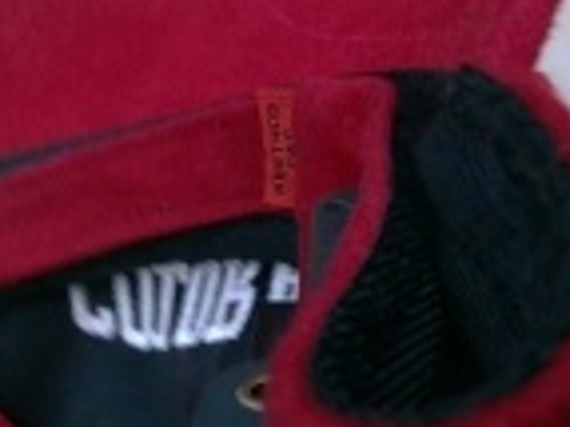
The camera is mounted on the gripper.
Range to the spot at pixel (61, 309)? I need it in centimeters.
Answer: That's 18.3 centimeters.
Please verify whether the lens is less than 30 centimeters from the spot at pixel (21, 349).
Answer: yes
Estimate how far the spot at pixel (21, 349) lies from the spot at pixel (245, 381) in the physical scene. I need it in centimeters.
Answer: About 11.3 centimeters.
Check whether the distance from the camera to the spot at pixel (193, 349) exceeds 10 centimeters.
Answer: yes
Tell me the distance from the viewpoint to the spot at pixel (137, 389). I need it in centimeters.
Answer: Roughly 18.1 centimeters.
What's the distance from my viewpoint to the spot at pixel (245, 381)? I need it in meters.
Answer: Depth: 0.084 meters.
